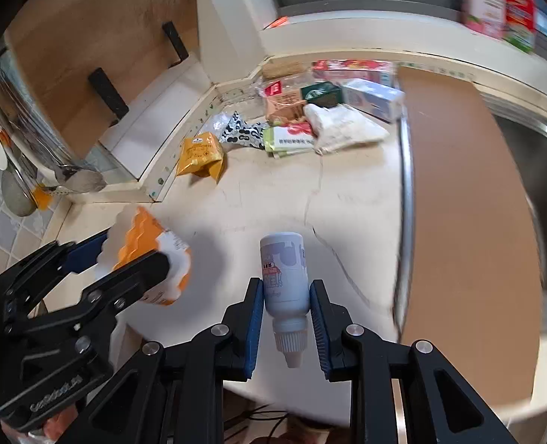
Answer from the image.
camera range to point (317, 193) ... 9.6 inches
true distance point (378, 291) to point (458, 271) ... 3.1 inches
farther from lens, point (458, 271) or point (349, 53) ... point (349, 53)
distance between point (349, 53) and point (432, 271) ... 16.7 inches
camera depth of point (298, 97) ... 11.8 inches
